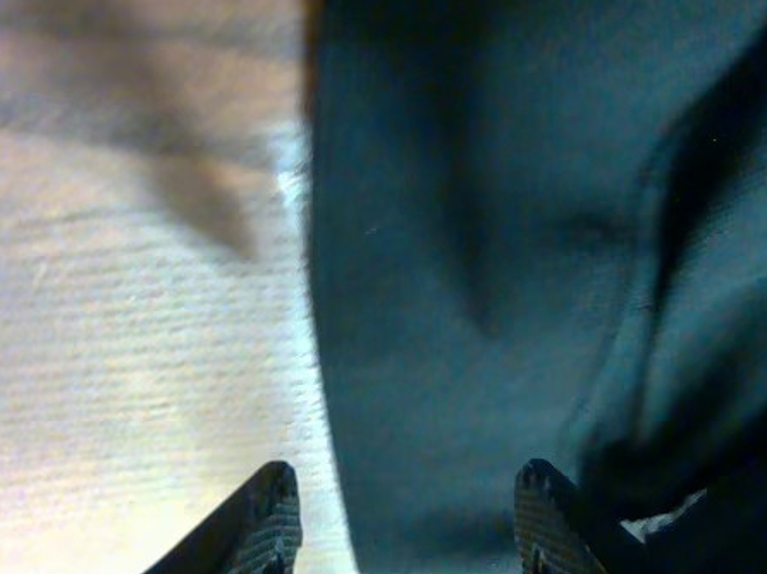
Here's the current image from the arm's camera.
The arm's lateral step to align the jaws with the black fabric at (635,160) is 42 millimetres to the right.
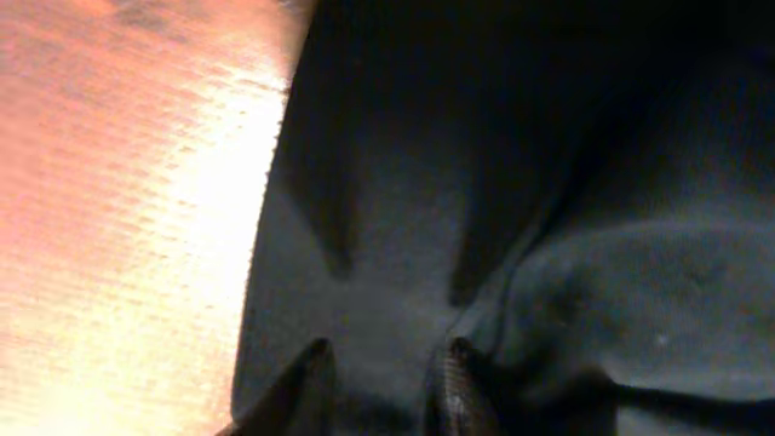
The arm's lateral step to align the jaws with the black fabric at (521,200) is 32 millimetres to the right.
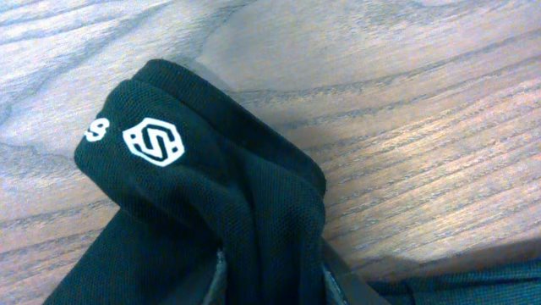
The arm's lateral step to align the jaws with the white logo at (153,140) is 42 millimetres to the left.
